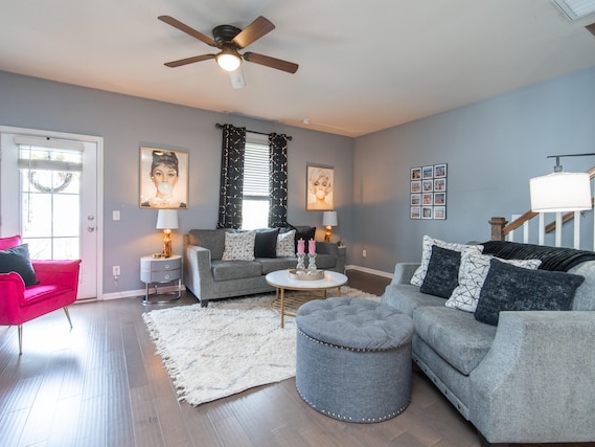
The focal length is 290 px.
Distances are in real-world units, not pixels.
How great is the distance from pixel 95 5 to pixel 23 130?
198 centimetres

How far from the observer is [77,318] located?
2.98 meters

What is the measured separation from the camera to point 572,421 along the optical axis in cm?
137

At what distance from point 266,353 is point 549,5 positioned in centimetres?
329

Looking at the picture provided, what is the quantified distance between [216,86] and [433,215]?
11.7ft

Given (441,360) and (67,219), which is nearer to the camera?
(441,360)

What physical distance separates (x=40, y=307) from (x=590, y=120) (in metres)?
5.46

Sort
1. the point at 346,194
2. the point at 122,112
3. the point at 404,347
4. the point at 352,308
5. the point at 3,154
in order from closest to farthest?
the point at 404,347
the point at 352,308
the point at 3,154
the point at 122,112
the point at 346,194

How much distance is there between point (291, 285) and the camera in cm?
282

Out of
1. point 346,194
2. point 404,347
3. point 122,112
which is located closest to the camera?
point 404,347

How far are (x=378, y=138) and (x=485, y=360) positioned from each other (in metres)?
4.61

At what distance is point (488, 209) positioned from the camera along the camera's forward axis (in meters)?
3.97

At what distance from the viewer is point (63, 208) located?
3.40 m

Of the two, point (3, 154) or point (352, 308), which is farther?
point (3, 154)

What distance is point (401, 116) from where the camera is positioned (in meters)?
4.66

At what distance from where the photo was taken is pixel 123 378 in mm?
1960

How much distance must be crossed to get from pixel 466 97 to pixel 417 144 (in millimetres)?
1009

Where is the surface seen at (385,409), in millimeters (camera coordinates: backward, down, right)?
(-1629, 1015, 477)

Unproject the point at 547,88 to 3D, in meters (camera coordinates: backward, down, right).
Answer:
(-3.42, -1.51, 2.79)

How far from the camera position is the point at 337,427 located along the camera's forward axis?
1.56 metres

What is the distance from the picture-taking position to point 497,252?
2383 mm

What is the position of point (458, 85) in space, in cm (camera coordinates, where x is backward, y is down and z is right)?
(-351, -161, 187)

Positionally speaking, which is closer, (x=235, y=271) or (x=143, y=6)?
(x=143, y=6)
